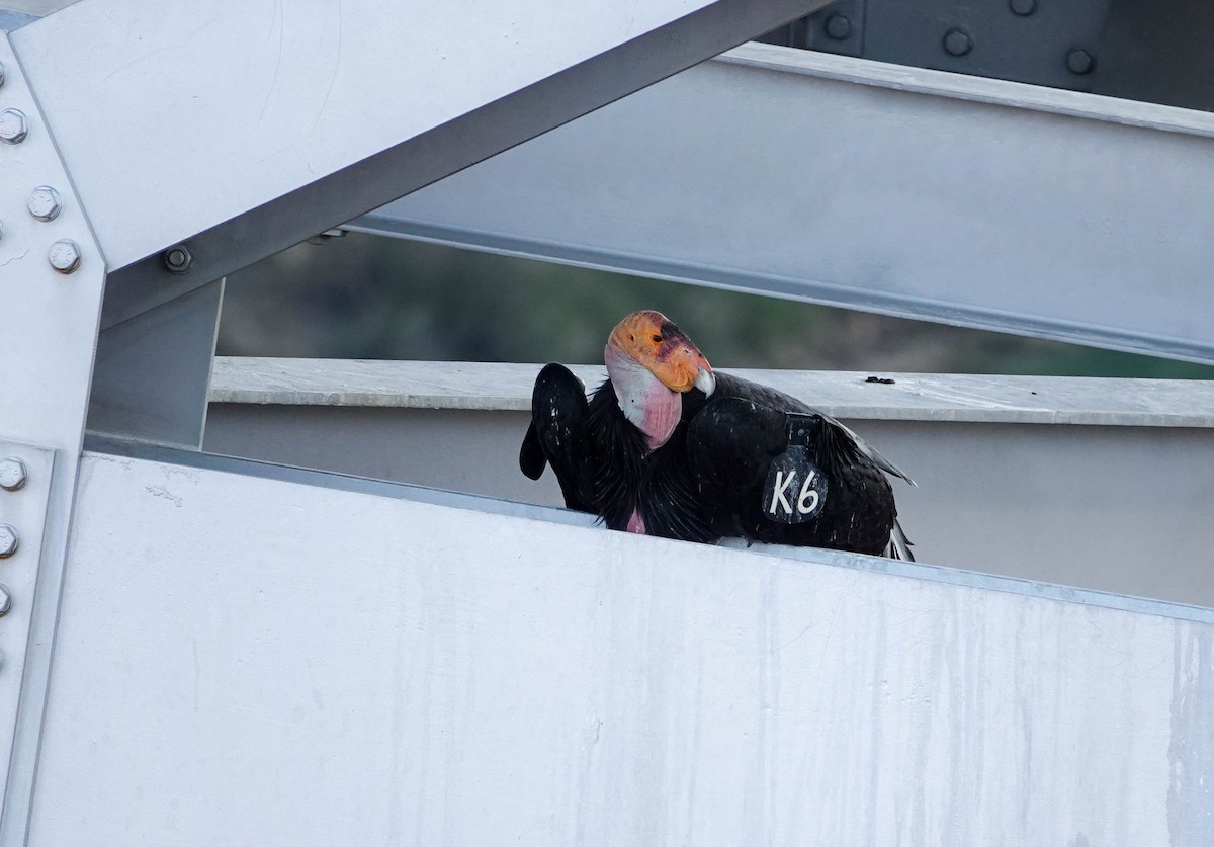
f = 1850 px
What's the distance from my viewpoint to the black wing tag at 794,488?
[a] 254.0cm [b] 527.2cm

[a] 254.0cm

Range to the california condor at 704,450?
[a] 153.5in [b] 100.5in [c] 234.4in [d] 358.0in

[b] 100.5in

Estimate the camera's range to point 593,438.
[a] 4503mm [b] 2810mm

[b] 2810mm

